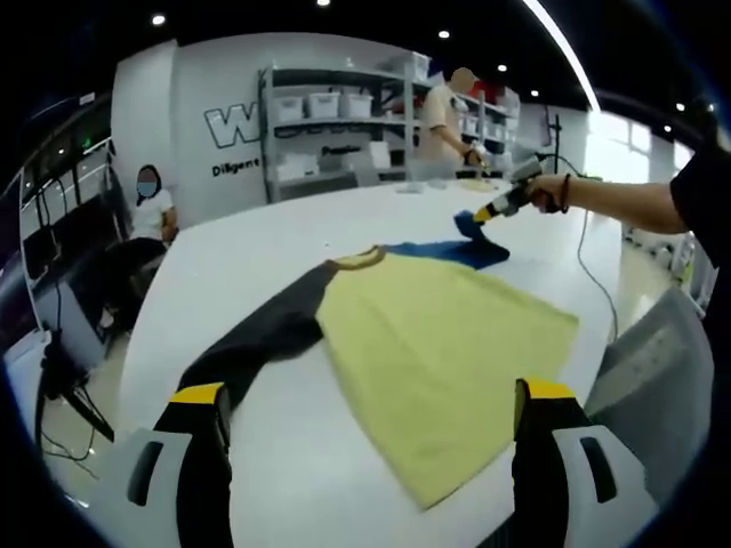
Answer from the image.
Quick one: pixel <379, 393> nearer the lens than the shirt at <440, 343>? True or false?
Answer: true
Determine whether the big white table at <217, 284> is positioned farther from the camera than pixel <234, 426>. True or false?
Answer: true
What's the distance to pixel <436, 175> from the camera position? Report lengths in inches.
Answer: 59.9 inches
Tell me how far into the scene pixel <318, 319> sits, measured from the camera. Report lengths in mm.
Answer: 330 millimeters
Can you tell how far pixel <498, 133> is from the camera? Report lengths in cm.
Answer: 327.0 centimeters
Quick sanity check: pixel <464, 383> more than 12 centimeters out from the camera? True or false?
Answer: true
